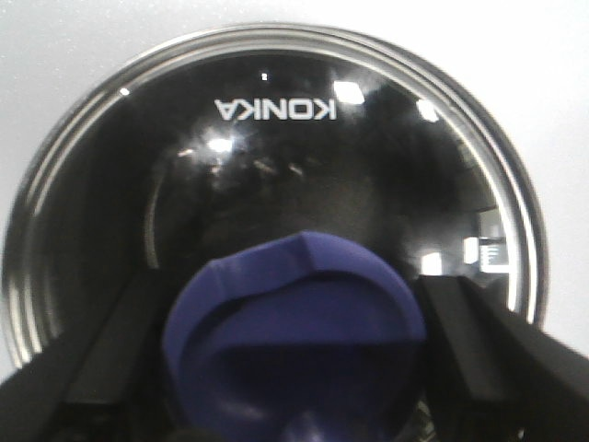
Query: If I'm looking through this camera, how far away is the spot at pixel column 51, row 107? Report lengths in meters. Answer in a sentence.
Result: The camera is separated from the spot at pixel column 51, row 107 by 0.228 m.
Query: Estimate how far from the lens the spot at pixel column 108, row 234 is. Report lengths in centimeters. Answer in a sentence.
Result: From the viewpoint of this photo, the spot at pixel column 108, row 234 is 14.8 cm away.
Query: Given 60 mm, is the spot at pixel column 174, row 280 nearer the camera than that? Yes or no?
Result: No.
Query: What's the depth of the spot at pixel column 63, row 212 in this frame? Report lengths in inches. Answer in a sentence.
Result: The range from the camera to the spot at pixel column 63, row 212 is 5.7 in.
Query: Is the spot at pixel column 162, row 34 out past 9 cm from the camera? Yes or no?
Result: Yes.
